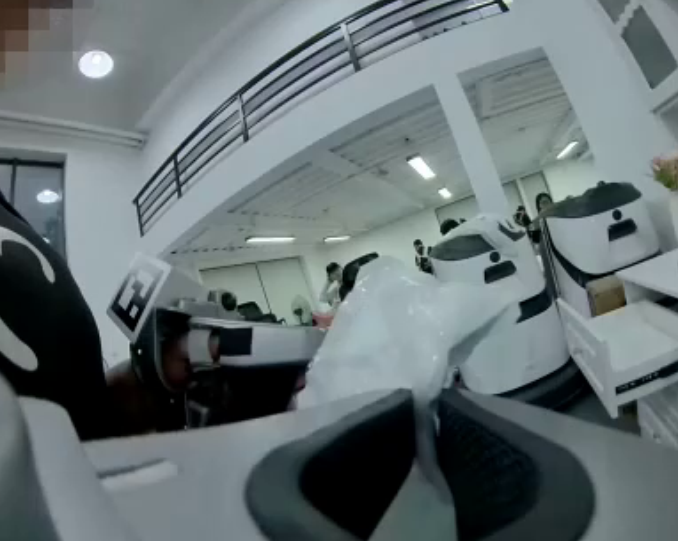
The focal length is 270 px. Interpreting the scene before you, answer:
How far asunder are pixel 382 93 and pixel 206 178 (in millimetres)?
2406

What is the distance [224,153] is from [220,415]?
384.9cm

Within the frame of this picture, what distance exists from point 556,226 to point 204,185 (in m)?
3.76

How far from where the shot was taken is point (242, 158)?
9.844 ft

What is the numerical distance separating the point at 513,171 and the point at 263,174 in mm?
5230

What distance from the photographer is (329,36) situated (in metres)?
2.49

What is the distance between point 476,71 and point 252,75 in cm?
271.8

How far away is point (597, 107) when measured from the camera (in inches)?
40.15

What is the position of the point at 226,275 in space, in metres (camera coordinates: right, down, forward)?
(-2.508, 0.125, 6.122)

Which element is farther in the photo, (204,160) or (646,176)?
(204,160)

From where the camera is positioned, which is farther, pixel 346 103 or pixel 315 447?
pixel 346 103

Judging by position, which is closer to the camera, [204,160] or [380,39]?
[380,39]

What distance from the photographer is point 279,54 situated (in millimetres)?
2819

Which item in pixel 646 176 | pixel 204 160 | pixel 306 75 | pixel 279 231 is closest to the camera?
pixel 646 176

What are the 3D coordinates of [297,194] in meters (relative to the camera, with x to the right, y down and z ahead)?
(-0.677, -1.174, 4.227)

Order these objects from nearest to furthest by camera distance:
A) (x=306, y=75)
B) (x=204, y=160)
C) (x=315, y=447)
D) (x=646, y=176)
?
(x=315, y=447) → (x=646, y=176) → (x=306, y=75) → (x=204, y=160)

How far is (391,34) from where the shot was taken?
7.089 ft

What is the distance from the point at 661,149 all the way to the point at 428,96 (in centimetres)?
190.3

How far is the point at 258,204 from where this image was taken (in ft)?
14.03

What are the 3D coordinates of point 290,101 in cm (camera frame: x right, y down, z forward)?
(-64.3, -186.8, 282.1)

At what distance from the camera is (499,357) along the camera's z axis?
113.5cm

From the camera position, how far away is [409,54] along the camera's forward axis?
191.8 cm

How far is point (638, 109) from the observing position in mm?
660
